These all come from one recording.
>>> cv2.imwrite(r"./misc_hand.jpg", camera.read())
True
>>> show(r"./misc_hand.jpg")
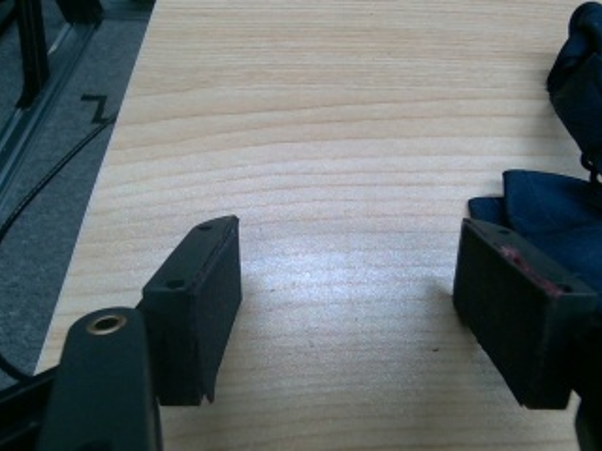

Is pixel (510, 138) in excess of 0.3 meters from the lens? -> no
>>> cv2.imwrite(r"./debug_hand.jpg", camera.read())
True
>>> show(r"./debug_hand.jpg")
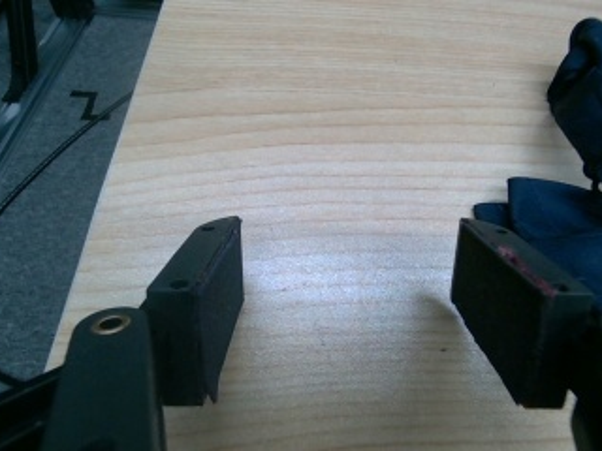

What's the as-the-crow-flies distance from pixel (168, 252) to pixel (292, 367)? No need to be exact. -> about 0.05 meters
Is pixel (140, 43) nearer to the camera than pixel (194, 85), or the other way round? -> pixel (194, 85)
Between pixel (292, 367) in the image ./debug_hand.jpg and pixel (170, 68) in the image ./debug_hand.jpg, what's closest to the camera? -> pixel (292, 367) in the image ./debug_hand.jpg
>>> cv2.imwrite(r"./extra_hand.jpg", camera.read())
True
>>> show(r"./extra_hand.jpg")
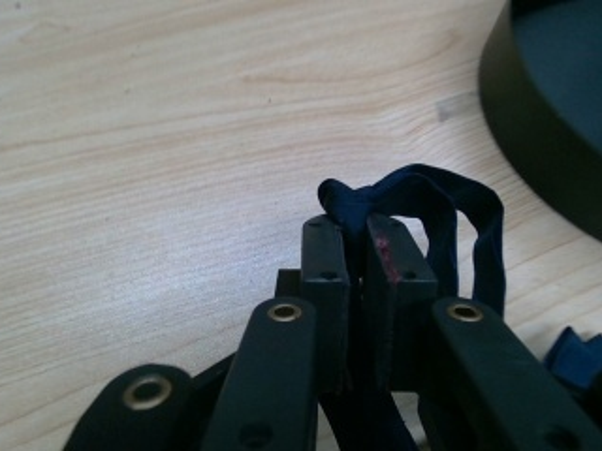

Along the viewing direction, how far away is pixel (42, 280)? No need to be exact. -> about 0.13 meters
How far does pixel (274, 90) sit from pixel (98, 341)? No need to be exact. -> about 0.11 meters
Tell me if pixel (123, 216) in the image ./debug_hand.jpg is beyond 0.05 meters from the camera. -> yes
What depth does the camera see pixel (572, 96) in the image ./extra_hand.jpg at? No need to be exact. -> about 0.16 meters
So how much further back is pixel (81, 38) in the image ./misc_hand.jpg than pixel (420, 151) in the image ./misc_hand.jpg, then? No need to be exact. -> about 0.99 meters
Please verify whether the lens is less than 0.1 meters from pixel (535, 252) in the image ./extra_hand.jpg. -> no
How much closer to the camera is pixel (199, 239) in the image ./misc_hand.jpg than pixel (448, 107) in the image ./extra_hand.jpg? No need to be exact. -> 0.08 meters
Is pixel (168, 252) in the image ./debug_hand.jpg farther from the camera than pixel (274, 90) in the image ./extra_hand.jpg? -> no
